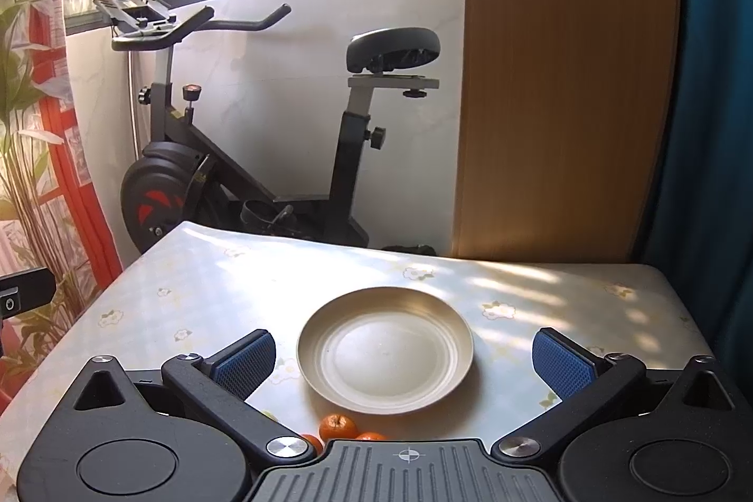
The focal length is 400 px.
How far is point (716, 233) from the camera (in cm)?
46.3
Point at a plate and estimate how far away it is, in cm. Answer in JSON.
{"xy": [384, 356], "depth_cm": 43.8}
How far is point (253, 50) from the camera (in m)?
1.085
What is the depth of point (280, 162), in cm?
126.9
